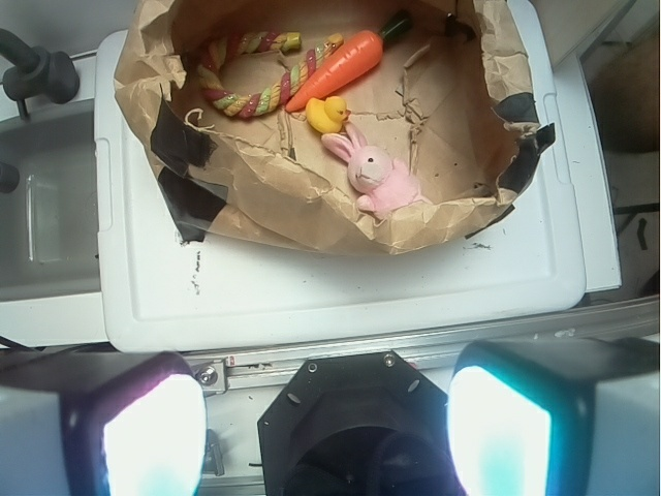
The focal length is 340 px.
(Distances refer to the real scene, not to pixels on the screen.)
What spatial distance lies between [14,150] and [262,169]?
1.033 ft

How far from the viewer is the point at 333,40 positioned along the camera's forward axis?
286 millimetres

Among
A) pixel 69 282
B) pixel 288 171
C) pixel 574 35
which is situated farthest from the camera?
pixel 69 282

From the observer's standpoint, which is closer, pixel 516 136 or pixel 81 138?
pixel 516 136

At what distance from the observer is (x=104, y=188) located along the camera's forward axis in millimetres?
294

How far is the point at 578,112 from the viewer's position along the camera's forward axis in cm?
28.4

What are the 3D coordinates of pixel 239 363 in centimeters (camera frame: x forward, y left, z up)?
(28.1, 6.2, -9.1)

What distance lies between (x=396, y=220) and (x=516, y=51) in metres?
0.126

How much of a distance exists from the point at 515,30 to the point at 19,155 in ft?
1.413

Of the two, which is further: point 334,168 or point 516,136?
point 334,168

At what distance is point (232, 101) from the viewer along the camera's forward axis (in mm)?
278

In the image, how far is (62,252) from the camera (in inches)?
11.84

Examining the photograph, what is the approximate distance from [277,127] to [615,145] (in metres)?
0.313

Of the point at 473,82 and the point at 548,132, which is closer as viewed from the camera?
the point at 548,132

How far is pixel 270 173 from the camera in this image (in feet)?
0.546

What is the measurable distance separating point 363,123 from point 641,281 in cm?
29.2

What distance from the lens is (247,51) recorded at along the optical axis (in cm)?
29.1

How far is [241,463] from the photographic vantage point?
0.906ft

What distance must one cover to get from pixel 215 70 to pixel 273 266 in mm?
173

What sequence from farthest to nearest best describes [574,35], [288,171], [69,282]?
[69,282] > [574,35] > [288,171]

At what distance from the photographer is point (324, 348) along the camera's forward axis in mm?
279

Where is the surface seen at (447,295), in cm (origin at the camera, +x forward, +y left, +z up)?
(27.8, -11.0, -3.4)

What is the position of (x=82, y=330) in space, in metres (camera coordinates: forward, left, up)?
(0.290, 0.206, -0.068)
